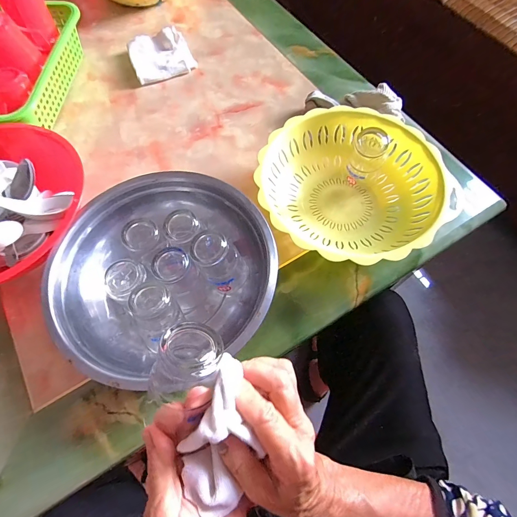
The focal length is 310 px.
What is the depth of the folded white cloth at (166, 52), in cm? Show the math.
Edge pixels: (131, 64), (188, 46)
Actual size: about 11.5 cm
Apparent size = sqrt((188 - 131)^2 + (64 - 46)^2) = 60 px
Depth = focal length * actual size / apparent size = 310 * 11.5 / 60 = 59.4 cm
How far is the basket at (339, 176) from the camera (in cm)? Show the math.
Edge pixels: (253, 180), (449, 180)
Actual size: about 27.4 cm
Apparent size = 449 - 253 = 196 px
Depth = focal length * actual size / apparent size = 310 * 27.4 / 196 = 43.3 cm
